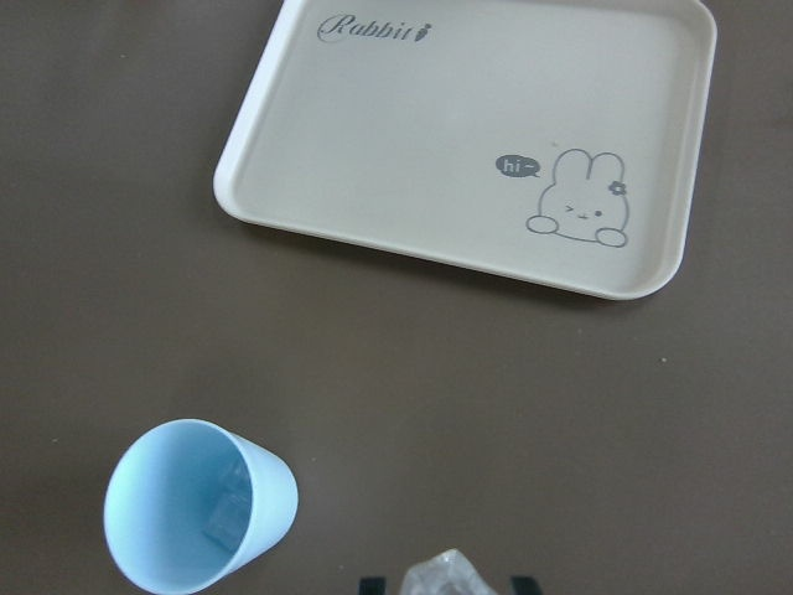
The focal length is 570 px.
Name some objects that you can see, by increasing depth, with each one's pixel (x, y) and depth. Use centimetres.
- light blue cup: [191, 502]; 32.1 cm
- white rabbit tray: [553, 143]; 37.4 cm

